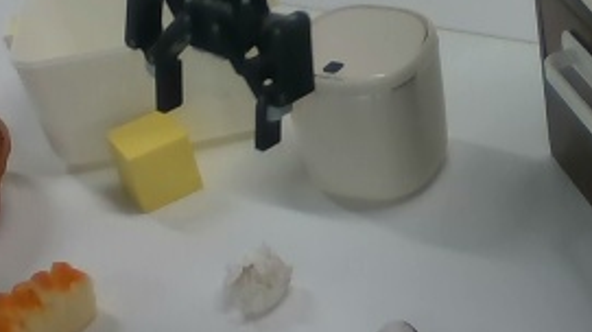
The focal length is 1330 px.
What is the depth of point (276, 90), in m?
0.892
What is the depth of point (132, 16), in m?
0.943
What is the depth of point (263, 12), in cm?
89.2
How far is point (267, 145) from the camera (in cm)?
92.5
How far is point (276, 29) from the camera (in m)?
0.871
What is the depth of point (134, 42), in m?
0.950
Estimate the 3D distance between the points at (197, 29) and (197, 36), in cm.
0.5
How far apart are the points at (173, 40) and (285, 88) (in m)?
0.095
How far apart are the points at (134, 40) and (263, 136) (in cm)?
12.3
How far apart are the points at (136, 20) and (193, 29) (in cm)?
5.3
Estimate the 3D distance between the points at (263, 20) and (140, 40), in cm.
11.4
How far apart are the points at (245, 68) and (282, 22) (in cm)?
4.7
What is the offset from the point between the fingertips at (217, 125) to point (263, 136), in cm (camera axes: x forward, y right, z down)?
-3.5, 3.8, 0.7
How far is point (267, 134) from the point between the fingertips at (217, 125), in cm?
5.3
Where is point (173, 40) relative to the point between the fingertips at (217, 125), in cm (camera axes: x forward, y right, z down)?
-3.1, -2.5, -6.0
